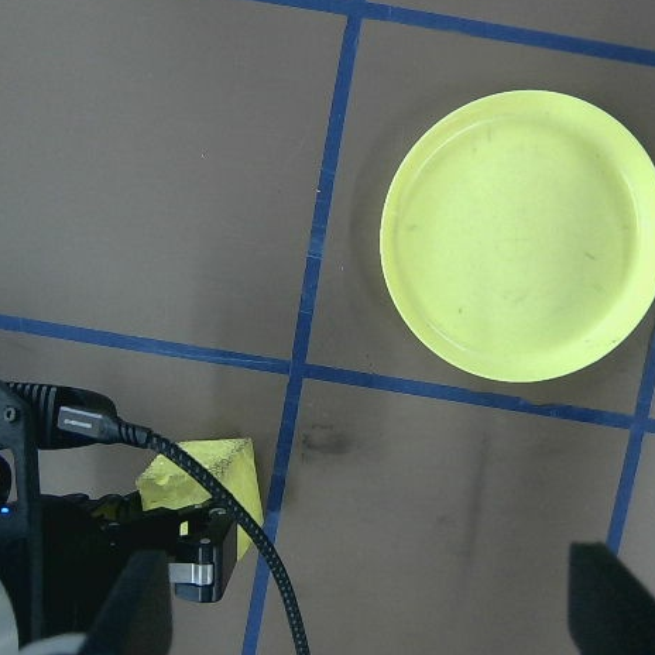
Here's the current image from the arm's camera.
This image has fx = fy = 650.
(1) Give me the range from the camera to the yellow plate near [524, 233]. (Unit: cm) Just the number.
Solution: 42.6
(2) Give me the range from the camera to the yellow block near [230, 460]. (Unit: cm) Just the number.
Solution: 40.0
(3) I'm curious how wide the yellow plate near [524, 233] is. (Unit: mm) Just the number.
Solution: 185
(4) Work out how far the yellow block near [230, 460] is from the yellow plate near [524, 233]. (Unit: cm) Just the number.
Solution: 23.7
